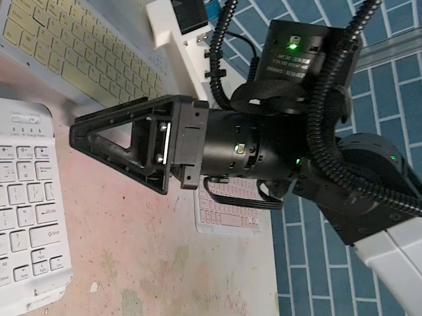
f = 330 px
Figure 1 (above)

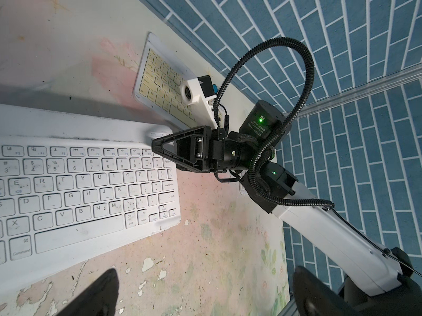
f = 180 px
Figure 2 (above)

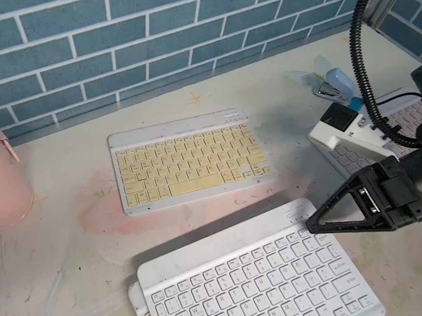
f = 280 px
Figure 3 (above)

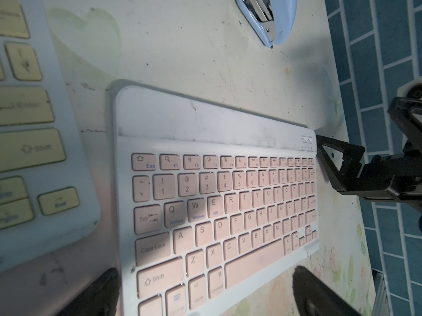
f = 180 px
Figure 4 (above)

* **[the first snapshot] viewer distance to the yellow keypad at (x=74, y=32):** 349 mm.
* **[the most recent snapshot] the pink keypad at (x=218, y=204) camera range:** 131 mm.
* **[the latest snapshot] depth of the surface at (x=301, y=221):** 207 mm.
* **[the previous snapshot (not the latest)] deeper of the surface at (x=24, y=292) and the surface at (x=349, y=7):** The surface at (x=349, y=7).
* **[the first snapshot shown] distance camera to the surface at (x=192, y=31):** 297 mm.
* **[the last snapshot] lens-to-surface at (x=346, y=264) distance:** 312 mm.
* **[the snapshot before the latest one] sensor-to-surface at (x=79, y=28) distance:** 390 mm.
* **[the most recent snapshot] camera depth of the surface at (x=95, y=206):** 86 mm.
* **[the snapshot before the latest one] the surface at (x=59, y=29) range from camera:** 372 mm.
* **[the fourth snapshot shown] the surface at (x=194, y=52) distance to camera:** 133 mm.
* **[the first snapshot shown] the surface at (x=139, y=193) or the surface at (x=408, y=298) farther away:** The surface at (x=139, y=193).
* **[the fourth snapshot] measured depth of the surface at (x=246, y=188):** 152 mm.
